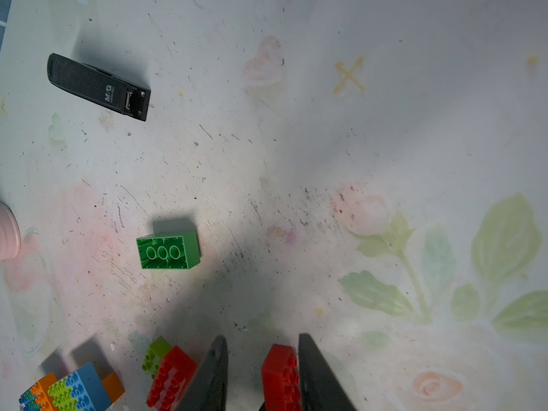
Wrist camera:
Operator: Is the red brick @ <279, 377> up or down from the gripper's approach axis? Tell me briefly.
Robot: Move the gripper down.
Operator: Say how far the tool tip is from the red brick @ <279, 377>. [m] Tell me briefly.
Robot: It's 0.126 m.
